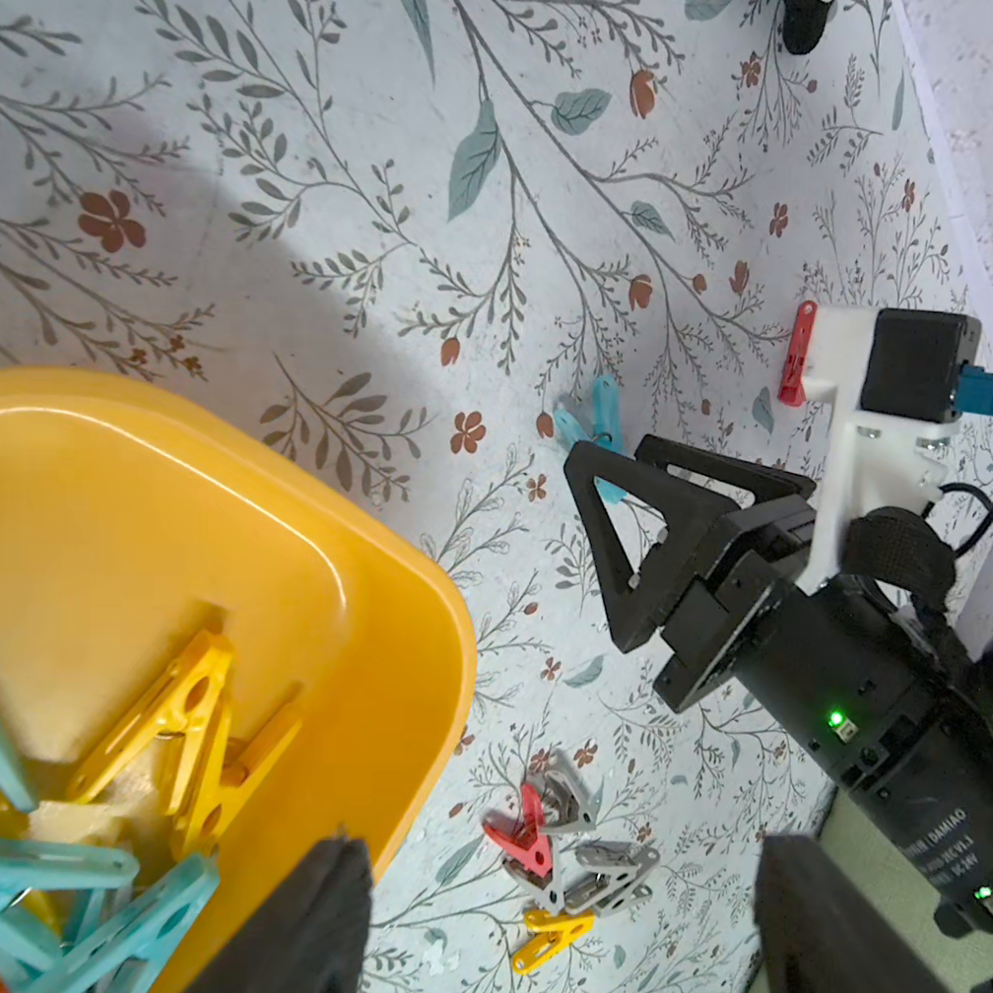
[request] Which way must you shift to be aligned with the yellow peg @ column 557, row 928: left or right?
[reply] left
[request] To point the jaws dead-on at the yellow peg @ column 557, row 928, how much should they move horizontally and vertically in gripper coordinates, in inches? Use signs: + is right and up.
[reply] [-0.5, -11.3]
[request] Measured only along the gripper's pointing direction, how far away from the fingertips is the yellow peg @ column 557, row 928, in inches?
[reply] 6.7
